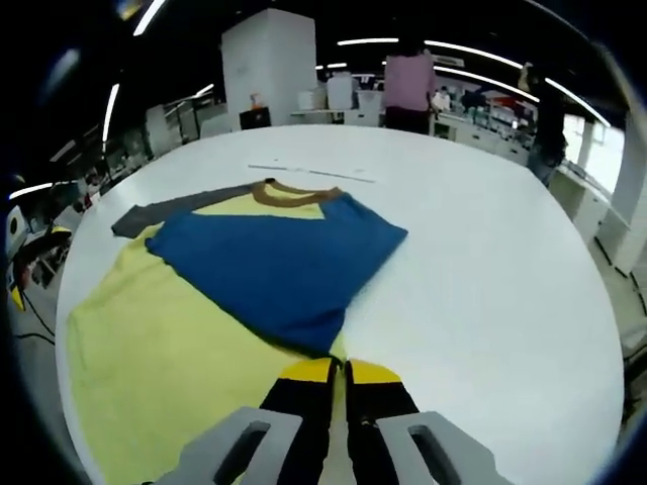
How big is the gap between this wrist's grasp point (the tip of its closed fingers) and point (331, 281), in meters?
0.053

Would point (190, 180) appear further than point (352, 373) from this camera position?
Yes

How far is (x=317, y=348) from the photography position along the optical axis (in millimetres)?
122

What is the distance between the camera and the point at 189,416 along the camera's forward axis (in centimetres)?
8.4

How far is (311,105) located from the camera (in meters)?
2.053

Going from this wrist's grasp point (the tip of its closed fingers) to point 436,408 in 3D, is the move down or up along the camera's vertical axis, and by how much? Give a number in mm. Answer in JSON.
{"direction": "down", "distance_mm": 31}

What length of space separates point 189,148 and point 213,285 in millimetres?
1435

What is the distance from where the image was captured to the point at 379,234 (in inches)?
8.09

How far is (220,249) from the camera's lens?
195mm

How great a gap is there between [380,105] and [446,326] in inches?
94.29

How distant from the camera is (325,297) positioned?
0.149 m

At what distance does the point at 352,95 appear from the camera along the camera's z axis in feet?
6.052

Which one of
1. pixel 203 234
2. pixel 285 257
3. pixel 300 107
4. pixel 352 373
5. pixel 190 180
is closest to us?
pixel 352 373

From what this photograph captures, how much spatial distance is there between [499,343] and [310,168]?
1.267ft

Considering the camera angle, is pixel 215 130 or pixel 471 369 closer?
pixel 471 369

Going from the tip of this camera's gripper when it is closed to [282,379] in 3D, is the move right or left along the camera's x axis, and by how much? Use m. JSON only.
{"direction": "left", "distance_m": 0.035}

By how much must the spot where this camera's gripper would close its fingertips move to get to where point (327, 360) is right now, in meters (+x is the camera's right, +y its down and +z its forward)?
(-0.016, -0.005, -0.027)

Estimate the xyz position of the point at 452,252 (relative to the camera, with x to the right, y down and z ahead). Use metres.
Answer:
(0.116, -0.008, 0.191)

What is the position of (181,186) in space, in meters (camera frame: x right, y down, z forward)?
(-0.374, -0.178, 0.400)

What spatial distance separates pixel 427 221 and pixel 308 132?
671mm

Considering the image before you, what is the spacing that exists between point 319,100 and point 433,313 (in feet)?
8.988

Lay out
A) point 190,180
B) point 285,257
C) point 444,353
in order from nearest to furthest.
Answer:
point 444,353 < point 285,257 < point 190,180

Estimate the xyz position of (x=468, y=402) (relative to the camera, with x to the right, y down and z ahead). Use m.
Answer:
(0.081, 0.087, 0.091)

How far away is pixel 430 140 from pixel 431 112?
119.9 cm

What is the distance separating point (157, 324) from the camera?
0.133m

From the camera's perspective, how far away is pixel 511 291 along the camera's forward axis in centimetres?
14.8

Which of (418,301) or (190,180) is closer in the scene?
(418,301)
